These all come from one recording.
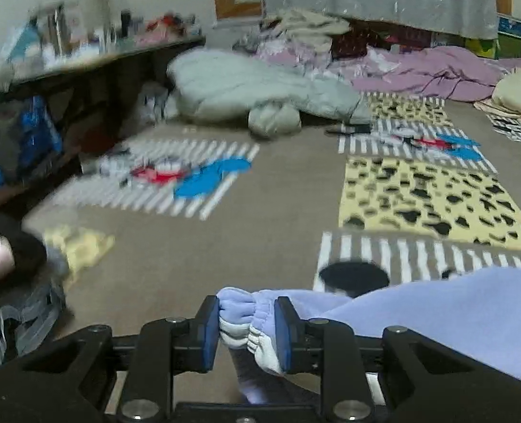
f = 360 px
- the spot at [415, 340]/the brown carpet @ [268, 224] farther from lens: The brown carpet @ [268, 224]
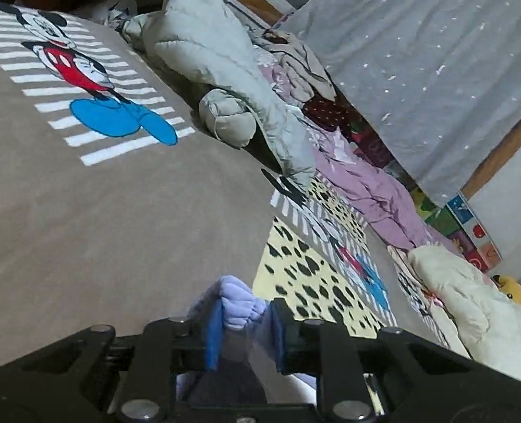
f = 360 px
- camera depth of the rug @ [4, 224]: 16 cm
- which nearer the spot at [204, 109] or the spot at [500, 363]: The spot at [204, 109]
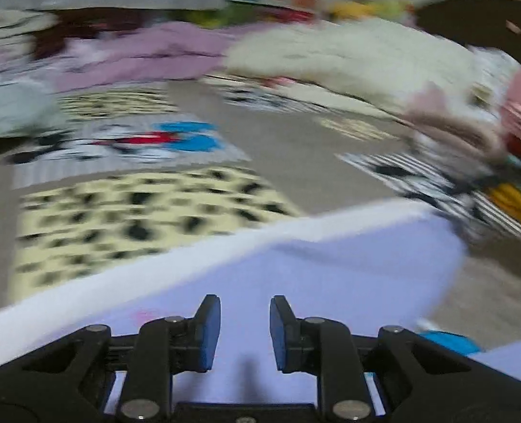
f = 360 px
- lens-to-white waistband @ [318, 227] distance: 36 cm
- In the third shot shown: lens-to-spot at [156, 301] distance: 25 cm
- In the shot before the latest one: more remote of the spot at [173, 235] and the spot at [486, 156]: The spot at [486, 156]
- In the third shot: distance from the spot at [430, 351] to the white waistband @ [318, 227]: 28 cm
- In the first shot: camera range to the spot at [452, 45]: 143 cm
